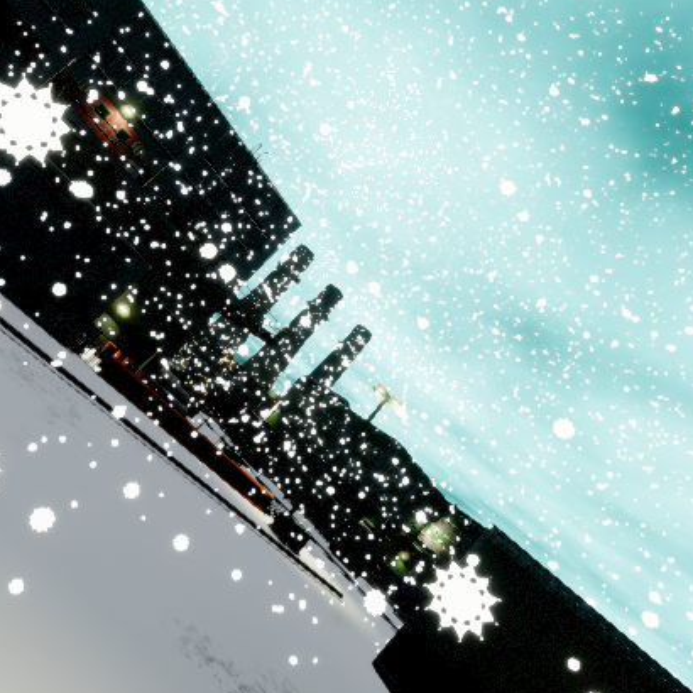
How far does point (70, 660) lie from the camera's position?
597cm

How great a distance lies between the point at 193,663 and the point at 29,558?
10.4 feet

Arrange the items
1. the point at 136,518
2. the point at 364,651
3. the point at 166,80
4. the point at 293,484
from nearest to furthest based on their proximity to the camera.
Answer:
the point at 136,518
the point at 364,651
the point at 166,80
the point at 293,484

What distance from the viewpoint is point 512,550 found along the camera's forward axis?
9085mm

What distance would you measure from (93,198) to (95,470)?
20.5 m

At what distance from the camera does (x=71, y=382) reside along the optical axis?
17.9m

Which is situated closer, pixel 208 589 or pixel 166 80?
pixel 208 589

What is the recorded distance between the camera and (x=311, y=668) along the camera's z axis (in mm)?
14047

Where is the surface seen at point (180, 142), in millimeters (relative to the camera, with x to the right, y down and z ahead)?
(-9836, -11982, 29595)

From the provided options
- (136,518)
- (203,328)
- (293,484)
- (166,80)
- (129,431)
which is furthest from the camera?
(293,484)

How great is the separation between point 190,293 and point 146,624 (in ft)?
87.3

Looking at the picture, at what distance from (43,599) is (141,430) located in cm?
1439

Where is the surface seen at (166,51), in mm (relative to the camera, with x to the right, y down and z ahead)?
(-10068, -16439, 27430)

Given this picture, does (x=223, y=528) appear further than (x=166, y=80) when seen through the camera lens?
No

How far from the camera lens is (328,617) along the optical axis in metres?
22.2

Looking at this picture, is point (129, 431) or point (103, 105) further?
point (103, 105)

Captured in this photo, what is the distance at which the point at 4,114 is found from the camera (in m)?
0.85

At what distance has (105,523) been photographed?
10.2 meters

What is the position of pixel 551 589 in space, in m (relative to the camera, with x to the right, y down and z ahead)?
(2.83, 3.36, 8.52)

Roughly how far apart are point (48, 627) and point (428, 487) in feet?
259

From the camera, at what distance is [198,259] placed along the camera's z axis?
2917 centimetres

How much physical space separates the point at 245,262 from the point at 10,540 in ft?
94.4

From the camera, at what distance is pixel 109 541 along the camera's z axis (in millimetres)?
9571
